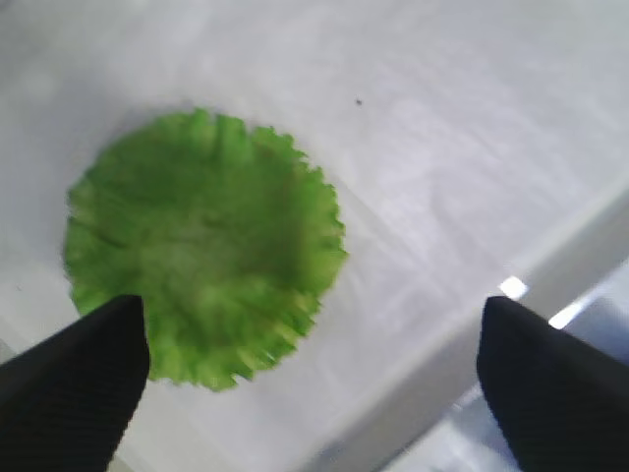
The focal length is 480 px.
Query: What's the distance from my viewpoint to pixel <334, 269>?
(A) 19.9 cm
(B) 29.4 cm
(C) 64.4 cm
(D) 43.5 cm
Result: (A) 19.9 cm
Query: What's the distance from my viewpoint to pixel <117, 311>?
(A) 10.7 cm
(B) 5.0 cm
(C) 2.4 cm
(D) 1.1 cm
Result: (A) 10.7 cm
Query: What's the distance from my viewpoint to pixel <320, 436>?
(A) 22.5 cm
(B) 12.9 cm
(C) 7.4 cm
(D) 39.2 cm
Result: (A) 22.5 cm
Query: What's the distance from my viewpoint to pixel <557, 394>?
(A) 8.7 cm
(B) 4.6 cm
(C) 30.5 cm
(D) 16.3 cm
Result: (A) 8.7 cm
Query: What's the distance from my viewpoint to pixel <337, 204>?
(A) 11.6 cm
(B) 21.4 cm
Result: (B) 21.4 cm
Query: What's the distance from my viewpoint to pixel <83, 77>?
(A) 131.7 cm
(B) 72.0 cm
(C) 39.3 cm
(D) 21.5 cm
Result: (D) 21.5 cm
